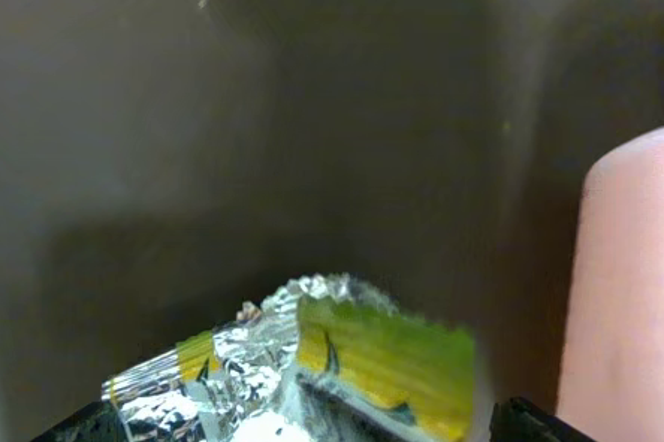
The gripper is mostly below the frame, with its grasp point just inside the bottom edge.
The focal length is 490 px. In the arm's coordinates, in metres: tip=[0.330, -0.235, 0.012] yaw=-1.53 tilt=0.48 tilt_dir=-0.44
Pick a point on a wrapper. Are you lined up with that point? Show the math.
Wrapper: at (296, 417)
Going straight down, the gripper lands at: (289, 400)
Error right in the picture ≈ 0.002 m
Error up in the picture ≈ -0.004 m
Picture right, in the arm's axes = (cos(yaw), sin(yaw)) = (cos(-1.53), sin(-1.53)) = (0.041, -0.999)
Picture up, in the arm's axes = (-sin(yaw), cos(yaw)) = (0.999, 0.041)
Move = error right × picture right + error up × picture up = 0.002 × (0.041, -0.999) + (-0.004) × (0.999, 0.041) = (-0.004, -0.002) m
Goal = tip + move = (0.330, -0.235) + (-0.004, -0.002) = (0.326, -0.237) m
Distance to move = √((-0.004)² + (-0.002)²) = 0.004 m
Lined up (within 0.02 m)? 0.004 < 0.02, so yes
